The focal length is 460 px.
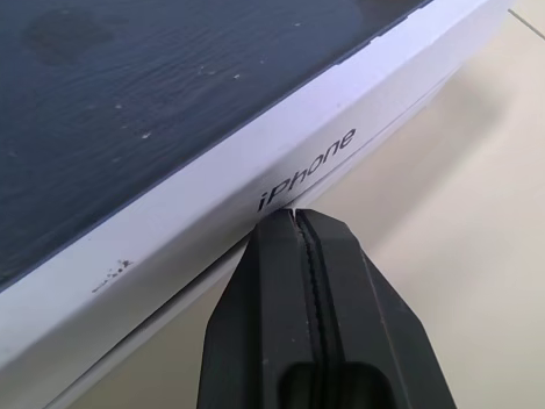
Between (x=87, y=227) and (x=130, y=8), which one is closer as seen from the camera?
(x=87, y=227)

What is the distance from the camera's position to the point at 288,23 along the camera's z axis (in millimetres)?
95

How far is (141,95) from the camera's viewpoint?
3.15 inches

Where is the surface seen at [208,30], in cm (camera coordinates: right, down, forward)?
(-1.3, -3.5, 9.0)

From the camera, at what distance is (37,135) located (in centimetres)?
7.3

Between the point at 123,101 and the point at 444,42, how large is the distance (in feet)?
0.248

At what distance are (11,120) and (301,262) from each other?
54 millimetres

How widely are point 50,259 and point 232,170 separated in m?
0.031

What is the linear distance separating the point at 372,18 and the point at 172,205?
6.3 centimetres

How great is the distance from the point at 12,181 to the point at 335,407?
2.27 inches

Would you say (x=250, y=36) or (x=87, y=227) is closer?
(x=87, y=227)

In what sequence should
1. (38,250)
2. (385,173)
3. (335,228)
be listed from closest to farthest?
1. (38,250)
2. (335,228)
3. (385,173)

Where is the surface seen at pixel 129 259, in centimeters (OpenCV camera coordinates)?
(-2.1, 0.8, 6.6)

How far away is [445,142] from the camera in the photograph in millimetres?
173

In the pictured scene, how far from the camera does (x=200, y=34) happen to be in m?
0.090

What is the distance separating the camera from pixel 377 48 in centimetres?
9.5

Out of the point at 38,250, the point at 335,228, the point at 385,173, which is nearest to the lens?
the point at 38,250

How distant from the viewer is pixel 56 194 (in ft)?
0.226

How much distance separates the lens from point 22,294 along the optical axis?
6.2 centimetres

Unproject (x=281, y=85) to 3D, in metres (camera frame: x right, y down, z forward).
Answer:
(0.002, -0.022, 0.086)

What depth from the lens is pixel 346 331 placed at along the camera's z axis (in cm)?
6.2
